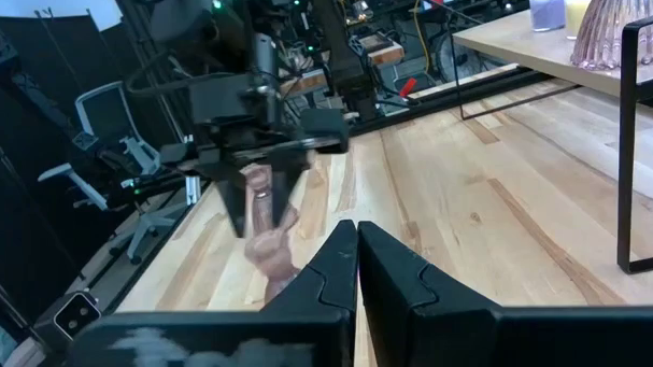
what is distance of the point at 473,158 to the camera It's roughly 48.7 centimetres from the lens.
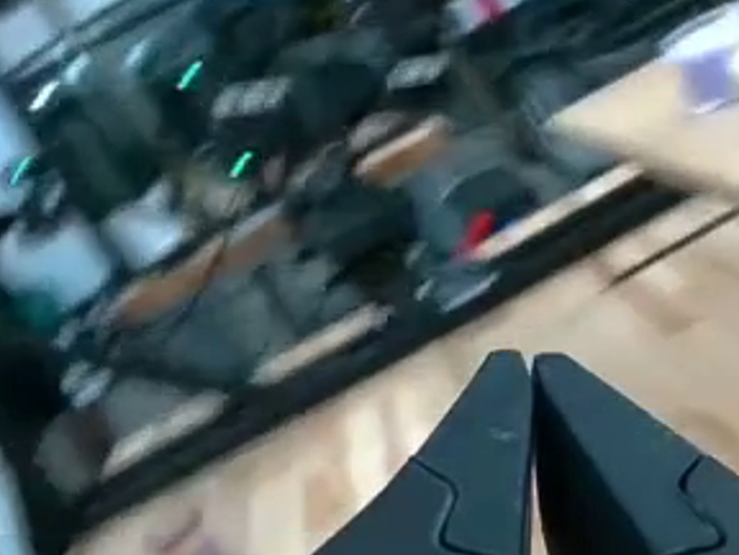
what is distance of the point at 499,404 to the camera It's roughly 8.7 centimetres from the lens.
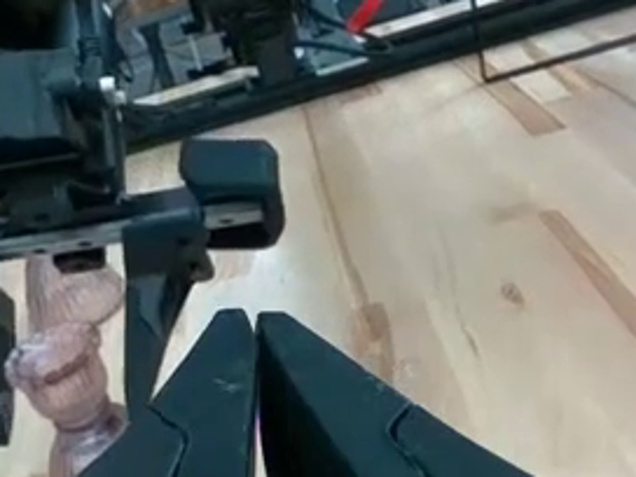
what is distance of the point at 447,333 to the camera It's roughly 38.1 centimetres from the lens.
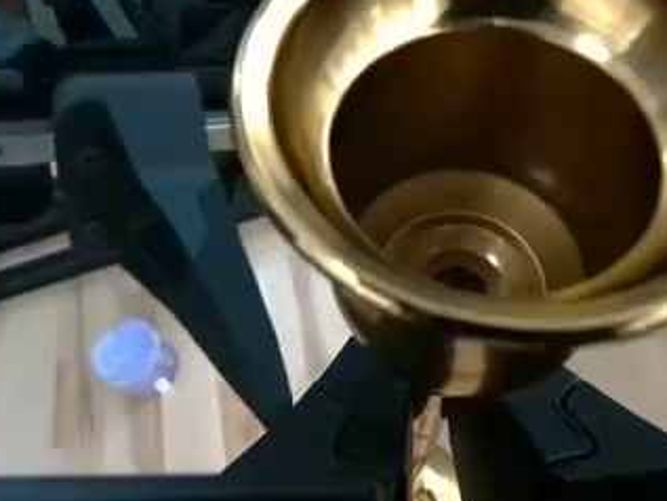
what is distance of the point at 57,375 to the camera It's roughly 56.5 centimetres from the lens.
